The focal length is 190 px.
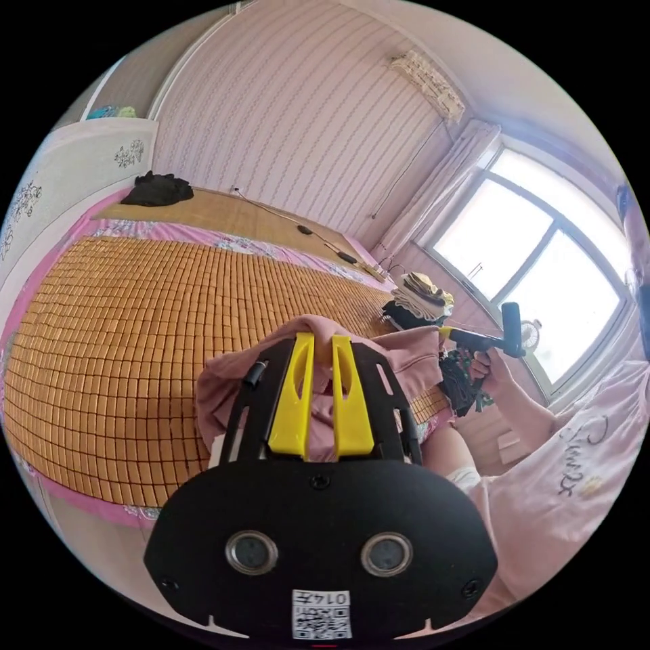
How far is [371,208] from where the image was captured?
1.874 m

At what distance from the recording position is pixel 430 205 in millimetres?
1612

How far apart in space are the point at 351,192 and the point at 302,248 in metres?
1.143

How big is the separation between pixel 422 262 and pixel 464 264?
1.568 feet

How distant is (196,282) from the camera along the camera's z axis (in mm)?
527

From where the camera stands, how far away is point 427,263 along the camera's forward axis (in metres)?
1.849

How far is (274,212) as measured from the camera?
145.1 cm

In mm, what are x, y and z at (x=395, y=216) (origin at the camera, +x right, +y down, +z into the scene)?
(829, -1394, 1983)

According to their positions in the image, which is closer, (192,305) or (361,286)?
(192,305)

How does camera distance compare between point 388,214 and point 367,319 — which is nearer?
point 367,319

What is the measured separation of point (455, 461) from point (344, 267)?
1224mm

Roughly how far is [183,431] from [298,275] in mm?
768

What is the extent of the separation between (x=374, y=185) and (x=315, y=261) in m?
1.397

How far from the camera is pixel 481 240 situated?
1490 mm

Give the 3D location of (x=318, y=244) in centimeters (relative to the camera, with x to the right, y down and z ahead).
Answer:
(-6.3, -66.3, 136.1)

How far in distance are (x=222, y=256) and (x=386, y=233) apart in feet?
6.697

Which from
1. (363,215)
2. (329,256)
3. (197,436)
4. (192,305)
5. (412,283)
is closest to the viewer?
(197,436)

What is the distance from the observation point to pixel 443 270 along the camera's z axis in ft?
5.607

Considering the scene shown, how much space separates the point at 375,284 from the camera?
4.445 feet

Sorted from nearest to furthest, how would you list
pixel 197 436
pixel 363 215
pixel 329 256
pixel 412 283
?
pixel 197 436, pixel 412 283, pixel 329 256, pixel 363 215

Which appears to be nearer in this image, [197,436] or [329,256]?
[197,436]

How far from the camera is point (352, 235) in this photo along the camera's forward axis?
82.52 inches

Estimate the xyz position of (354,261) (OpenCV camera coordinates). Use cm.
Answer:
(21.3, -53.6, 140.3)
